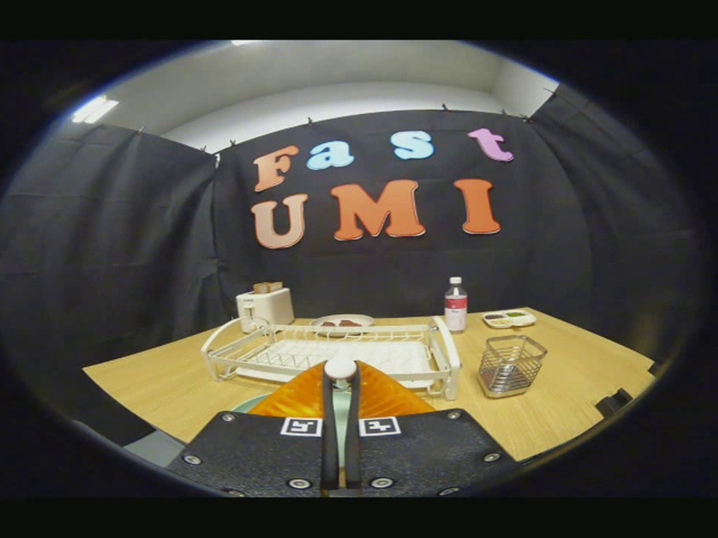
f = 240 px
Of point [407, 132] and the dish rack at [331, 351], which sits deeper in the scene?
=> Point [407, 132].
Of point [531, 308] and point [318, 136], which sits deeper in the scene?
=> Point [318, 136].
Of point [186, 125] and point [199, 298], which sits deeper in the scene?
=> Point [186, 125].
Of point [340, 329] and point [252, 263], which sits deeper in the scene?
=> Point [252, 263].
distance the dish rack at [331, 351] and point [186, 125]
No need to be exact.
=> Approx. 226 cm.
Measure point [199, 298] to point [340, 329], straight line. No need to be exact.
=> Approx. 75 cm.
